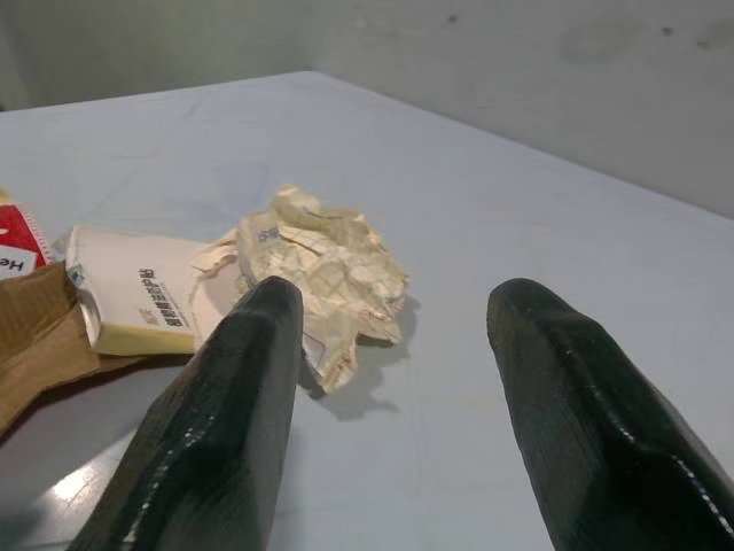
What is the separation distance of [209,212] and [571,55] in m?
0.462

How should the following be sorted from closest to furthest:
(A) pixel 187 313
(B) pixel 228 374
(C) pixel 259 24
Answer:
(B) pixel 228 374 → (A) pixel 187 313 → (C) pixel 259 24

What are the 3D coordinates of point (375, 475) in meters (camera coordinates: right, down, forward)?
(0.004, 0.091, 0.208)

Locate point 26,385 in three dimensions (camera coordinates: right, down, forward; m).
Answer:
(-0.153, 0.052, 0.210)

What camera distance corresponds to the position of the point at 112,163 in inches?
16.27

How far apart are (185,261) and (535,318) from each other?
0.255 m

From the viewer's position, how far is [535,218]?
0.436m

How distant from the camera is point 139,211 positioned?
35.5 centimetres

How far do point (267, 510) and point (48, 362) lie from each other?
204mm

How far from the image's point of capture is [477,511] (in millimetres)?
200

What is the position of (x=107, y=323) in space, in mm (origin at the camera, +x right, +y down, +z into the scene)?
(-114, 23, 204)

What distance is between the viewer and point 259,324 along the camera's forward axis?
0.257 ft

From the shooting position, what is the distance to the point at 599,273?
37.1cm

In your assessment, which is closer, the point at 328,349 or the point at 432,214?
the point at 328,349

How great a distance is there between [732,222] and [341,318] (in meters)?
0.485

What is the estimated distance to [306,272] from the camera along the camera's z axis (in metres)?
0.275

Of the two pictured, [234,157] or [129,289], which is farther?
[234,157]

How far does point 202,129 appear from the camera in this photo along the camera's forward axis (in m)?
0.504

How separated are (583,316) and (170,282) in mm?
241

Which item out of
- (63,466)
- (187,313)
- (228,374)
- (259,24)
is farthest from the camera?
(259,24)

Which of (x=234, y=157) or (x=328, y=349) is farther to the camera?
(x=234, y=157)

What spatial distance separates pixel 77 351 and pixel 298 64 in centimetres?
77.2

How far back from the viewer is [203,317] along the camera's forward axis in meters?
0.253
